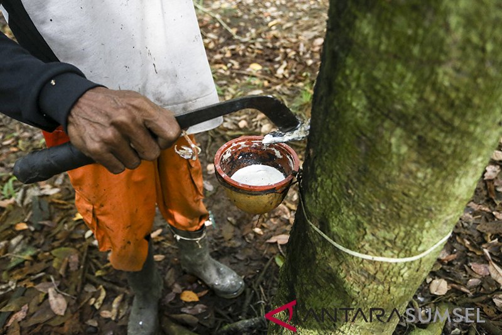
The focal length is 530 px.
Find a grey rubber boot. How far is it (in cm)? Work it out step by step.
Pixel: (206, 263)
Edge pixels: (170, 226), (236, 296)
Size in pixels = √((236 - 170)² + (296 - 226)²) = 96 px
Physical size ≈ 27.5 cm
Distance from the camera = focal length × physical size / size in pixels = 530 × 27.5 / 96 = 151.8 cm
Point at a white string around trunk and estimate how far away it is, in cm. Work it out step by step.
Pixel: (363, 254)
Edge pixels: (303, 215), (425, 256)
Size in pixels = √((425 - 303)² + (256 - 215)²) = 129 px
Physical size ≈ 20.3 cm
Distance from the camera = focal length × physical size / size in pixels = 530 × 20.3 / 129 = 83.4 cm
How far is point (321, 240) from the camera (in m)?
0.89
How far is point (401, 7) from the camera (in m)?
0.64
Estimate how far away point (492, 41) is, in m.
0.62
